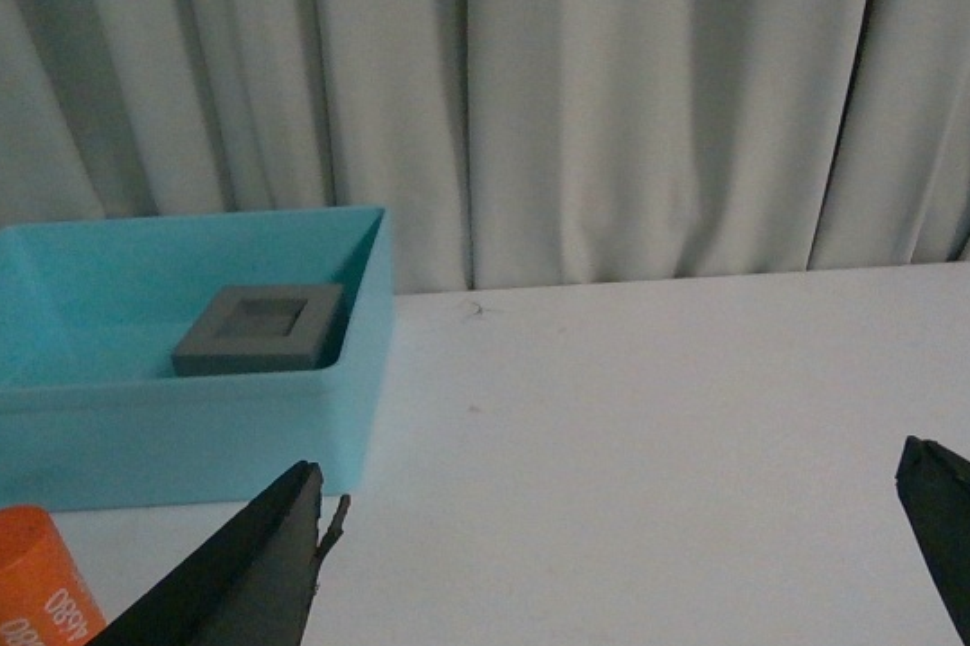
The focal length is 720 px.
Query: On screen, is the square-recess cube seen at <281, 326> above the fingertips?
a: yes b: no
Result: a
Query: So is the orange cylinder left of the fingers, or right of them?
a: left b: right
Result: a
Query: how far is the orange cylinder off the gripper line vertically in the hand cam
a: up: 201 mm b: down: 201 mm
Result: b
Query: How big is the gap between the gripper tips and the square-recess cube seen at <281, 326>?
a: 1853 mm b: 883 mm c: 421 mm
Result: c
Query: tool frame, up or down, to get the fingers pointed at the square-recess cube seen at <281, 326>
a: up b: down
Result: b
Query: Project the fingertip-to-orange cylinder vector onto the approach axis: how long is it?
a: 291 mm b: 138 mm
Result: b
